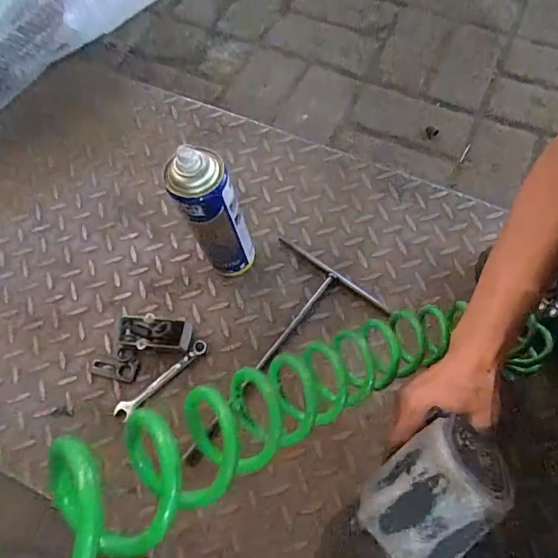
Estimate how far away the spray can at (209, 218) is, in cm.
50.4
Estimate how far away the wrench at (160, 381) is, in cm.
54.1
